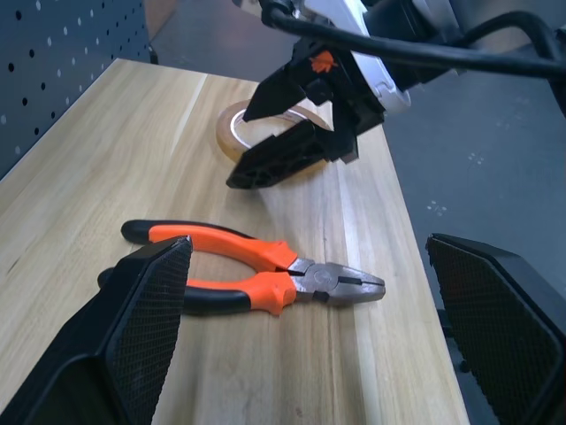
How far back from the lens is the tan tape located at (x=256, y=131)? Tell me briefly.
It's about 12.4 in away.

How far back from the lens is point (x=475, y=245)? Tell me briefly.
It's about 3.3 in away.

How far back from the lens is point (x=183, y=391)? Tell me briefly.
It's about 6.5 in away.

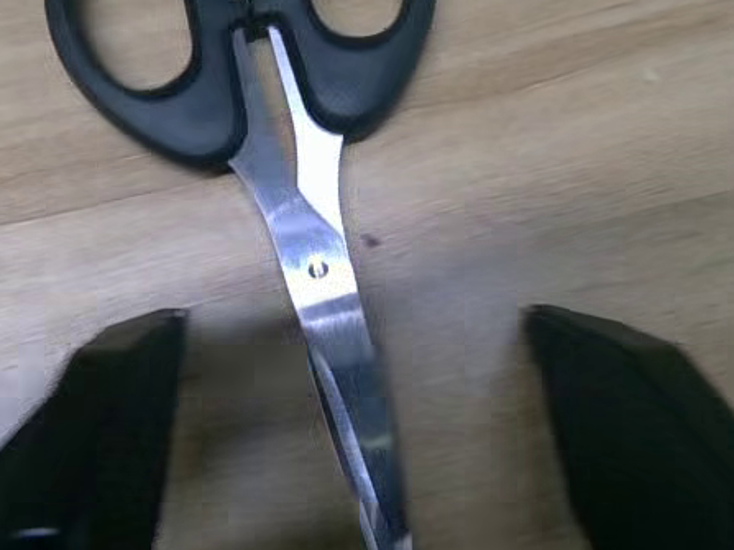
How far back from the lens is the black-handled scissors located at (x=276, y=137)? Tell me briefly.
It's about 4.2 in away.

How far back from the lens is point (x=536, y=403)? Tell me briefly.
It's about 4.3 in away.

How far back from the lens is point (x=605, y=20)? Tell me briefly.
It's about 4.6 in away.

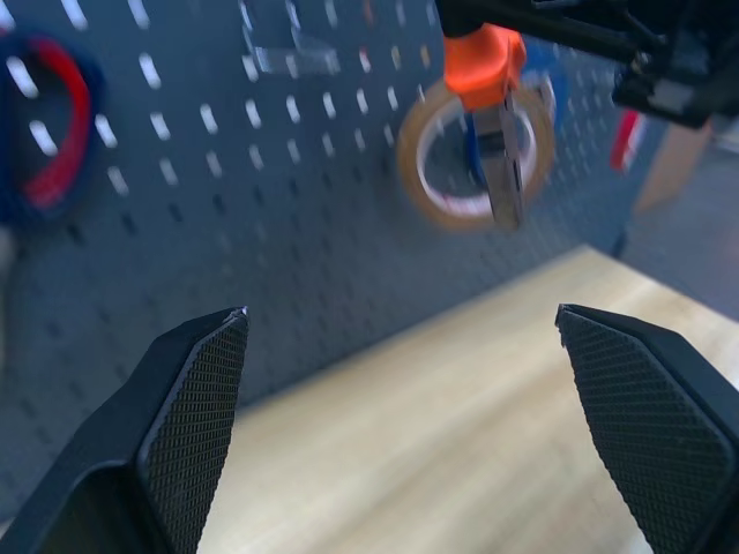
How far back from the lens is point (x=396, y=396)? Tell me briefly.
It's about 14.6 in away.

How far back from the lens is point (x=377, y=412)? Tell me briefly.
It's about 14.1 in away.

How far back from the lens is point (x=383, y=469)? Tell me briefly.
It's about 12.6 in away.

